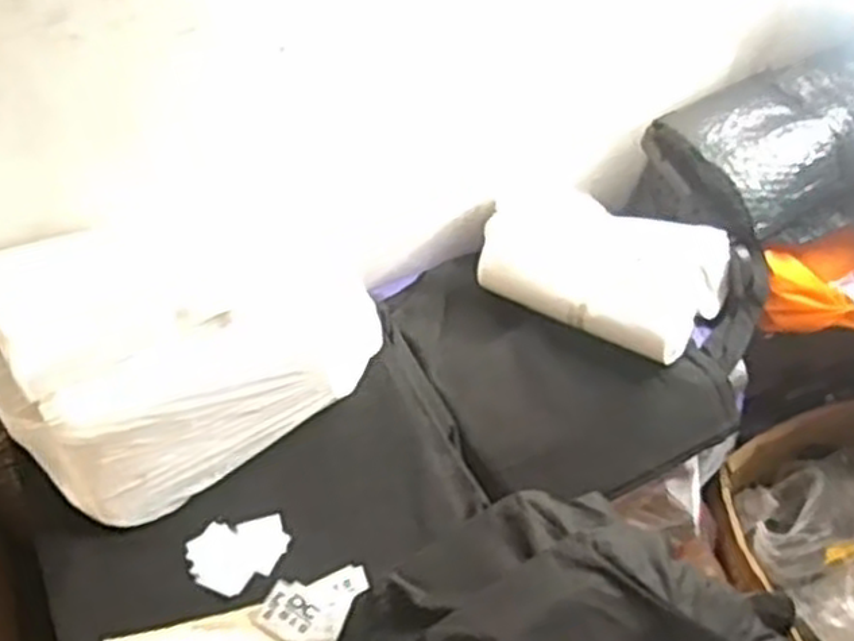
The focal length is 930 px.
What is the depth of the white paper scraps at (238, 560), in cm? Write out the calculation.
Edge pixels: (184, 546), (288, 546)
Physical span ≈ 9.6 cm
Span in the image = 288 − 184 = 104 px
Distance from the camera = focal length × physical span ÷ span in the image = 930 × 9.6 ÷ 104 = 85.8 cm
